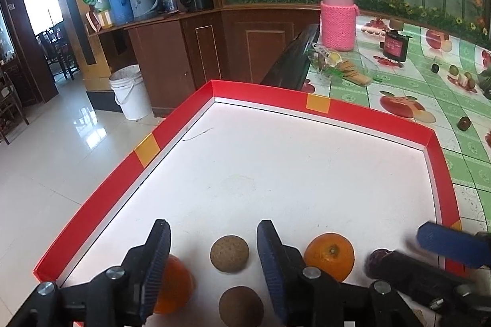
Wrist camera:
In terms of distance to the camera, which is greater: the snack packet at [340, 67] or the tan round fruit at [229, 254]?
the snack packet
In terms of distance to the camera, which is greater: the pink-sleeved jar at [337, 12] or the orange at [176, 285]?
the pink-sleeved jar
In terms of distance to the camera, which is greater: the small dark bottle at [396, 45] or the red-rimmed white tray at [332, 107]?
the small dark bottle
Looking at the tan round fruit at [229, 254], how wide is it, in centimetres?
2.3cm
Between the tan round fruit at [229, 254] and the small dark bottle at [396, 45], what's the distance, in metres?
0.527m
